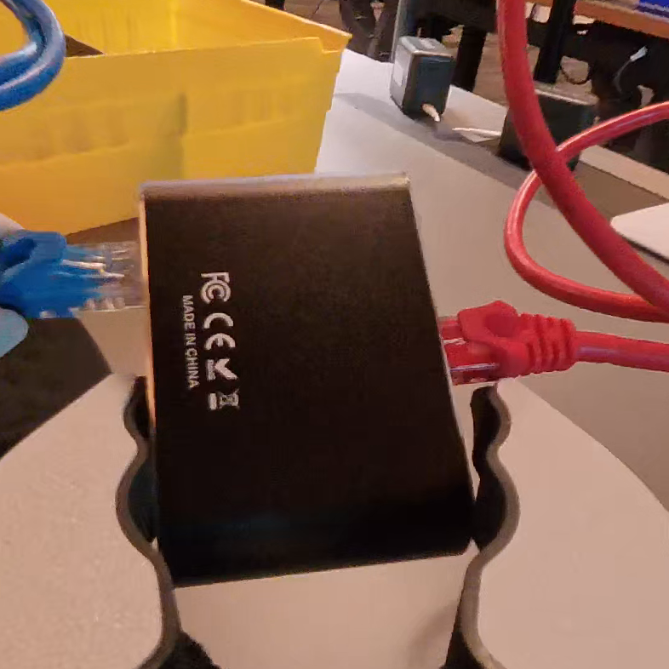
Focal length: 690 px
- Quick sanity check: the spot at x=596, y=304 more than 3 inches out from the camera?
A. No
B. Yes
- B. Yes
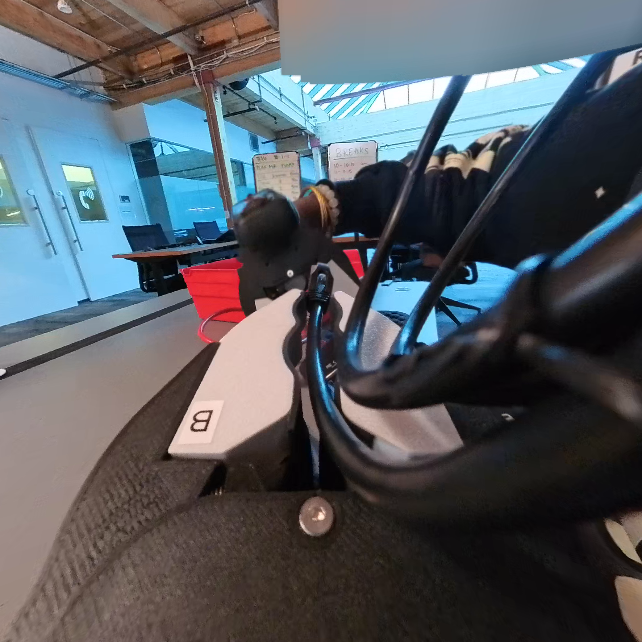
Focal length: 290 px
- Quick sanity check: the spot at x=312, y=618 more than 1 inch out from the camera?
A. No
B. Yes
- B. Yes
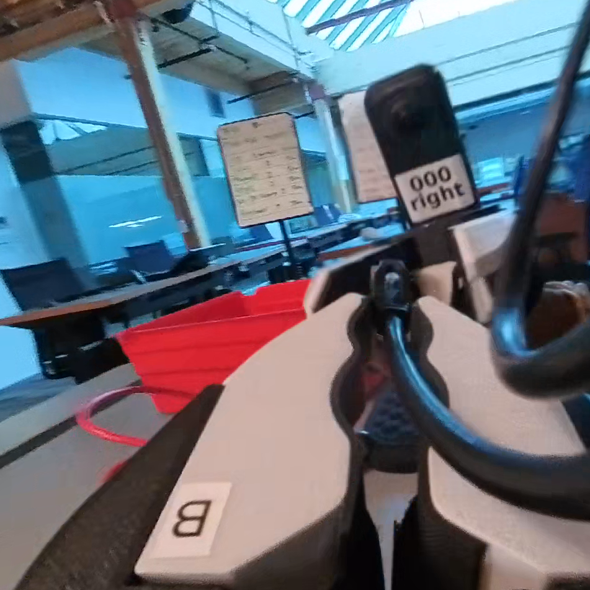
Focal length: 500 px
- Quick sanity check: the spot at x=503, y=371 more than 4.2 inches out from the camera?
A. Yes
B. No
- B. No
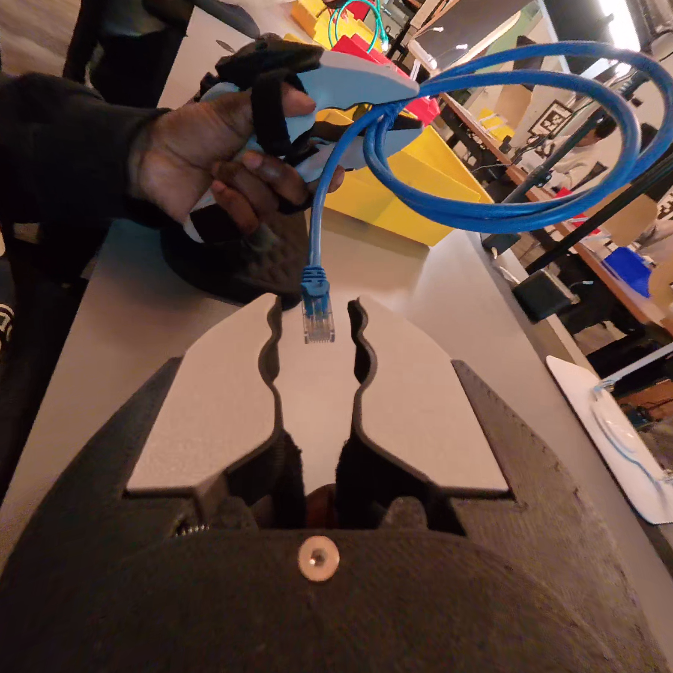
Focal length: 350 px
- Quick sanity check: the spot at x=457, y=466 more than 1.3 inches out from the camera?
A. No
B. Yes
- B. Yes
